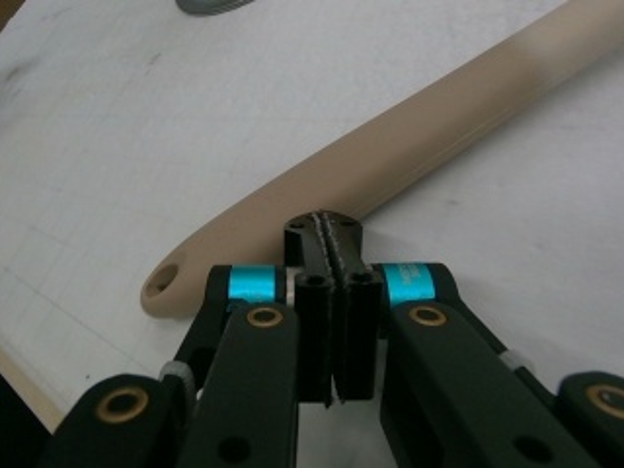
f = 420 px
Behind the point at [527, 43], at a greater camera distance, sits the point at [117, 209], by 66mm.
Along the camera's viewing axis, the beige spoon handle at pixel [408, 147] is 111mm out.
The white mat at pixel [104, 127] has a depth from the camera of 219mm.
